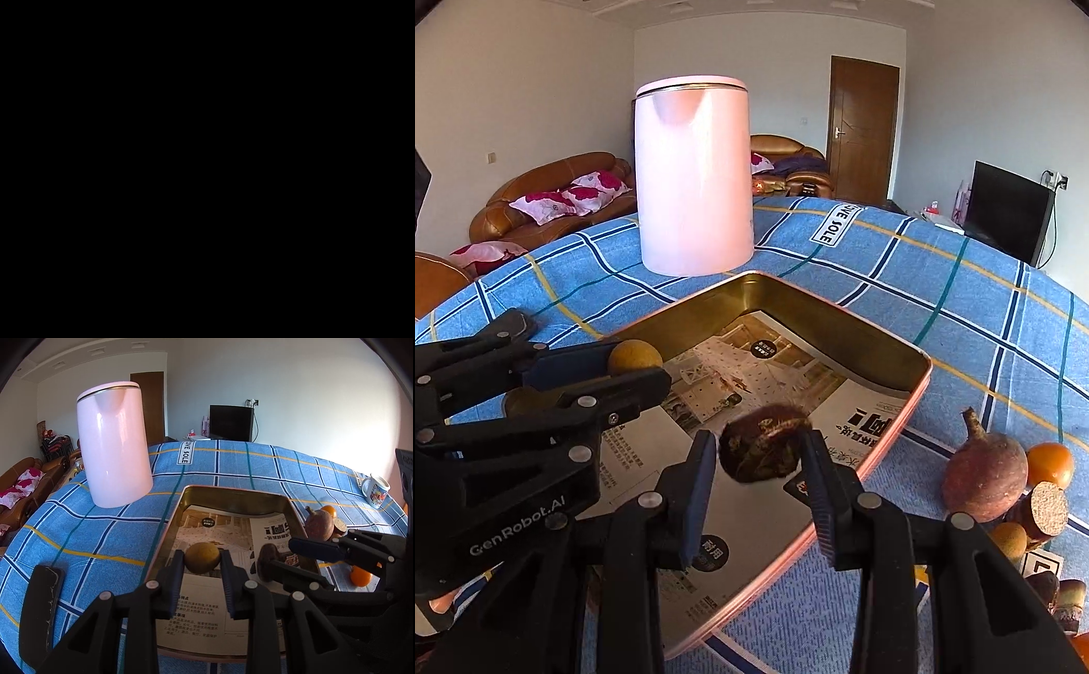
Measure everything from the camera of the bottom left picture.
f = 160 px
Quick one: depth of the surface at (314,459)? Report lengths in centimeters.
The surface at (314,459) sits about 37.3 cm away.
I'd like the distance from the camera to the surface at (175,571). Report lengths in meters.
0.091 m from the camera.
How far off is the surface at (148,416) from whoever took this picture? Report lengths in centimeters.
Around 343.9 cm.
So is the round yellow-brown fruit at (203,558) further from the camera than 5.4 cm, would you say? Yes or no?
Yes.
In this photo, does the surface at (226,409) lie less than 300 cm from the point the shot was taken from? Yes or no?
Yes.
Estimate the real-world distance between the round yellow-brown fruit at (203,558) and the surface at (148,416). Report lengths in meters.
About 4.483 m apart.
